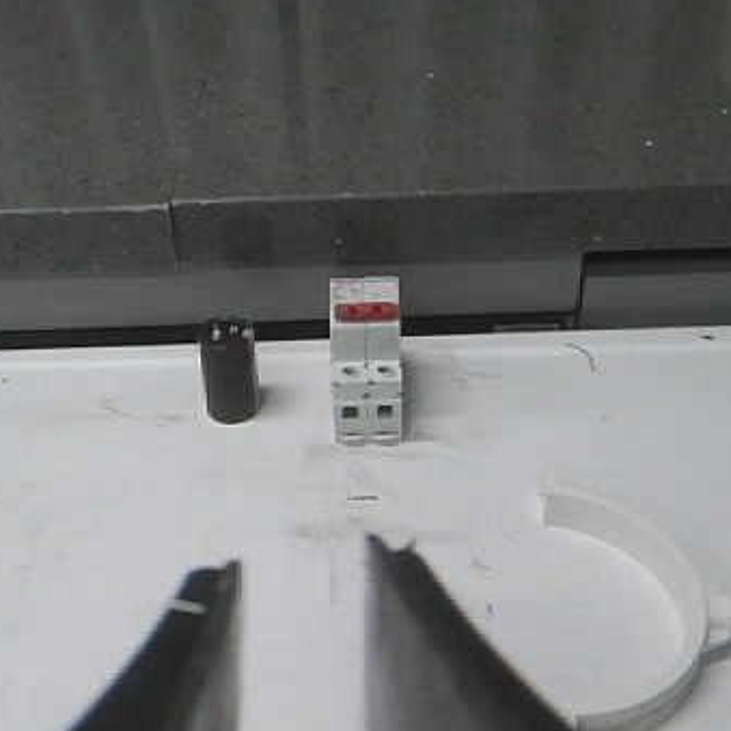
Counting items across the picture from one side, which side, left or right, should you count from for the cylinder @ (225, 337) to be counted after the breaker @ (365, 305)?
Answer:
right
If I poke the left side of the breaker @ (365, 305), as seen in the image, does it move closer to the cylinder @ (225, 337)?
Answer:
no
